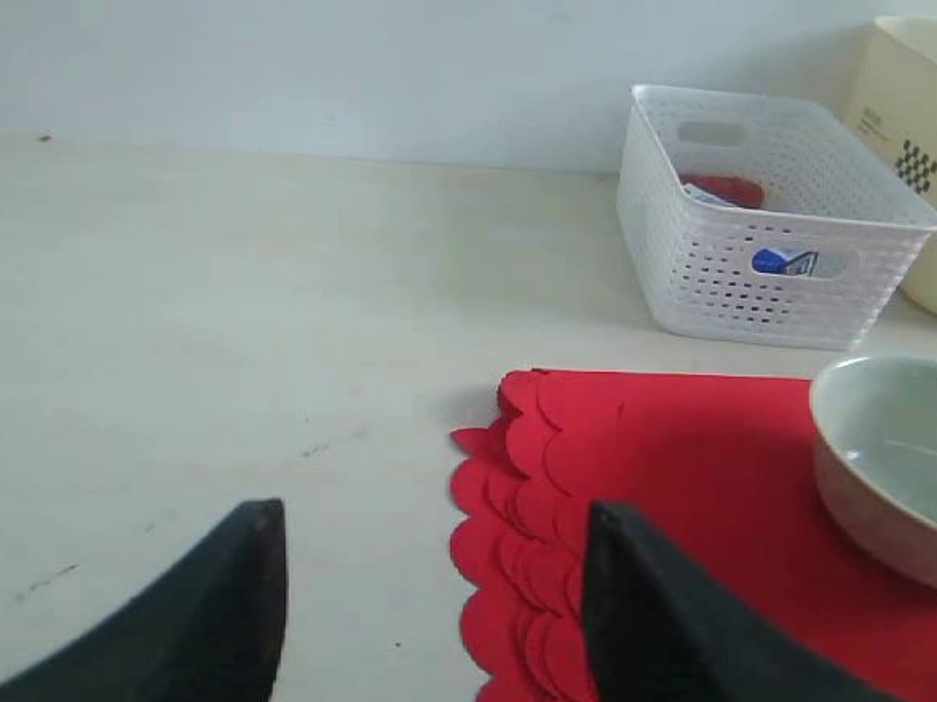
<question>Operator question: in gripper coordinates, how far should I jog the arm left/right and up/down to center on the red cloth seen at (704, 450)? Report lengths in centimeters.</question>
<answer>The in-plane displacement from the gripper axis to the red cloth seen at (704, 450) amounts to 13.2 cm to the right and 11.3 cm down.</answer>
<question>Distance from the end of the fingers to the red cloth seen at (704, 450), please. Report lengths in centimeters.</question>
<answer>About 30.2 cm from the red cloth seen at (704, 450).</answer>
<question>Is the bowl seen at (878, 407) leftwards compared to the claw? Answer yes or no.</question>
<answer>no</answer>
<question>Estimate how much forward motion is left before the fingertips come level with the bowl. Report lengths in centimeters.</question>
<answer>Approximately 24.7 cm.</answer>
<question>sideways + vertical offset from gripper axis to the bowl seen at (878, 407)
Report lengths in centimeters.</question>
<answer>The alignment correction needed for the bowl seen at (878, 407) in the gripper frame is 21.2 cm to the right and 8.9 cm down.</answer>
